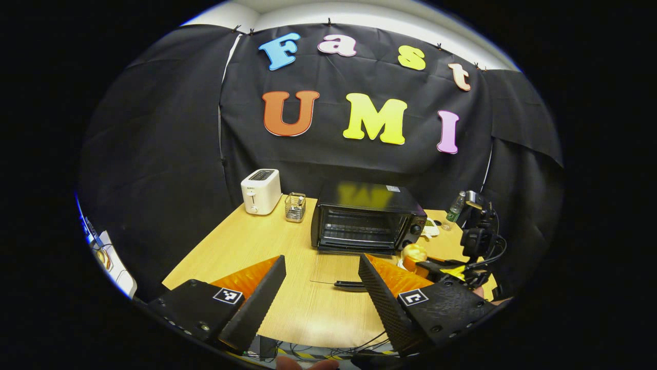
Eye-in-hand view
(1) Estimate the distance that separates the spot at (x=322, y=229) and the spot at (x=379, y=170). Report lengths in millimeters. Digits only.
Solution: 511
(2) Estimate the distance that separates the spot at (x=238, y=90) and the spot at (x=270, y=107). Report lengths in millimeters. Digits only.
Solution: 232
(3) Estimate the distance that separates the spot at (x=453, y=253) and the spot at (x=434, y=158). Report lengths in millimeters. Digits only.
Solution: 565
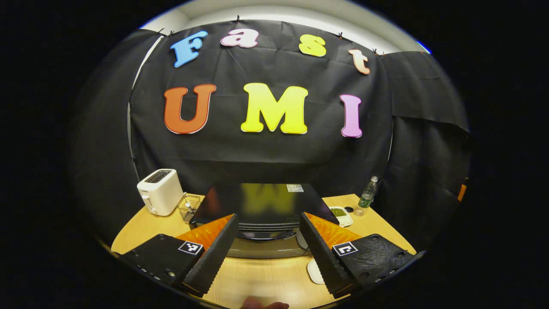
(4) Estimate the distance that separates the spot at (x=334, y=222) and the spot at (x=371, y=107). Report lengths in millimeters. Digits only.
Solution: 797
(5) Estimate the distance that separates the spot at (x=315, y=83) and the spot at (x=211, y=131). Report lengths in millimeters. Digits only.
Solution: 597
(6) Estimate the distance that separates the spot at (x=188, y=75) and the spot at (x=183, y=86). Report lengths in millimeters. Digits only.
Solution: 77
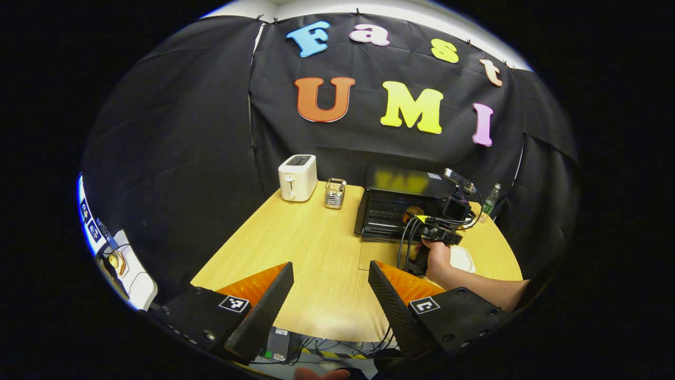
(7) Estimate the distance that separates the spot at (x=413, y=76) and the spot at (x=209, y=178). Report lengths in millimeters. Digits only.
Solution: 1129
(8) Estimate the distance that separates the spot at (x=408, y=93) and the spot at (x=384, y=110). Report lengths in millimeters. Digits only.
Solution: 171
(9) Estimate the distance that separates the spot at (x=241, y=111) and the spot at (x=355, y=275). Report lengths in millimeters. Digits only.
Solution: 927
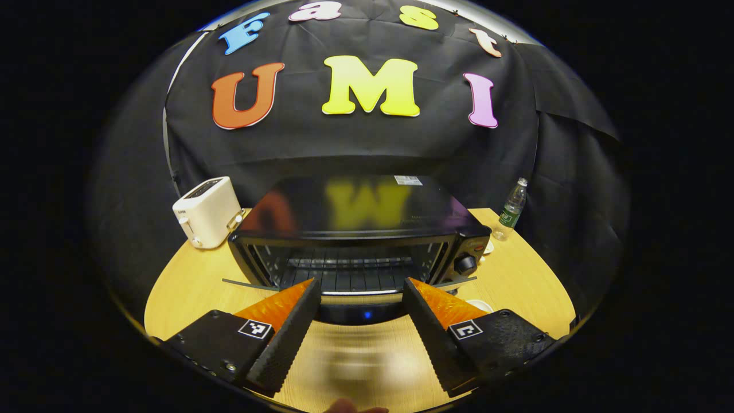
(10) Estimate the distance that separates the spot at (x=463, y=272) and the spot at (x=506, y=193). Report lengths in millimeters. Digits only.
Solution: 759
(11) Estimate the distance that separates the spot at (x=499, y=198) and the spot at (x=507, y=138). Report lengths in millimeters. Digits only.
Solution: 319
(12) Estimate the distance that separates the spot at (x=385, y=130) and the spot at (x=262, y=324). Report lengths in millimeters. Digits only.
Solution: 609
